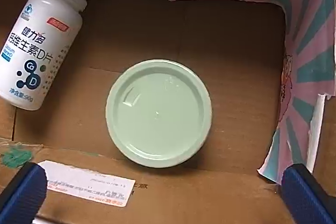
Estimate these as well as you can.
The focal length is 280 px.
Exceeds 4 cm in width: the pale green lid at <158, 112>? Yes.
Which has more distance from the camera: the open cardboard box at <162, 208> or the pale green lid at <158, 112>? Reply in plain English. The pale green lid is more distant.
Depth to the white vitamin bottle at <37, 45>, please. Reply in plain English. Around 18.2 cm.
